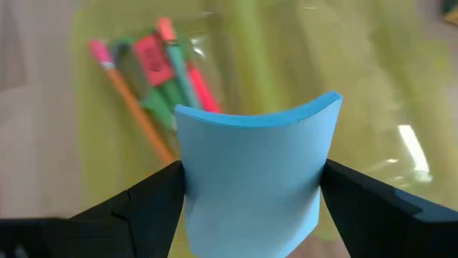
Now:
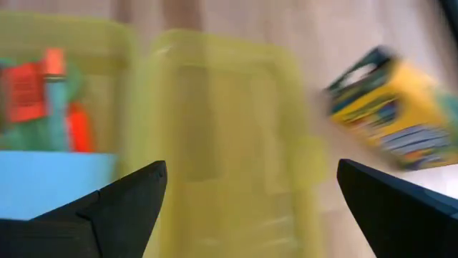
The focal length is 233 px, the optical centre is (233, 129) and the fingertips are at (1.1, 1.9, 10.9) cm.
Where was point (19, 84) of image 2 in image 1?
[147, 54]
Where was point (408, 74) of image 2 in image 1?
out of view
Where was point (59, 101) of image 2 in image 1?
[180, 62]
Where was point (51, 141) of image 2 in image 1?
[183, 97]
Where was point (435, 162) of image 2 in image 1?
out of view
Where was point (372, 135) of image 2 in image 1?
out of view
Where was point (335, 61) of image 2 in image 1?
out of view
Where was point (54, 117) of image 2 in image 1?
[180, 76]
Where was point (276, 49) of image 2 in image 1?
out of view
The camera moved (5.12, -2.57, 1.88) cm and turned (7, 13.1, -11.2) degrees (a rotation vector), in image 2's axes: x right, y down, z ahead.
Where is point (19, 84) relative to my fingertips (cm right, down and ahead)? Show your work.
Match in image 1: (147, 54)
Lens distortion: small
With the camera's turn undone = (147, 54) rotated by (-7, -13.1, 11.2) degrees = (100, 56)
Parallax in x = 100 - 19 = 81 px
Pixels from centre = 100 - 233 = -133 px
Depth = (focal length · move right - pixels from centre · move ahead) / parallax = (233 · 5.12 - (-133) · 1.88) / 81 = (1192.96 - (-250.04)) / 81 = 1443 / 81 = 17.8 cm
Right of the camera ≈ -16.6 cm
Down from the camera ≈ -3.5 cm
Offset = (right, down, depth) - fingertips = (-16.6, -3.5, 17.8) - (1.1, 1.9, 10.9) = (-17.7, -5.4, 6.9) cm
Is that point where the fingertips would close? no
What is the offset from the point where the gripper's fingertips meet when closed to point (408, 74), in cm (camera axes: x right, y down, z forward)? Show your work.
Match in image 1: out of view, so can't triangulate
Estimated depth ≈ 17.2 cm
Right of the camera ≈ 13.2 cm
Down from the camera ≈ -4.1 cm
Offset = (right, down, depth) - fingertips = (13.2, -4.1, 17.2) - (1.1, 1.9, 10.9) = (12.1, -6.0, 6.3) cm
Is that point where the fingertips would close? no
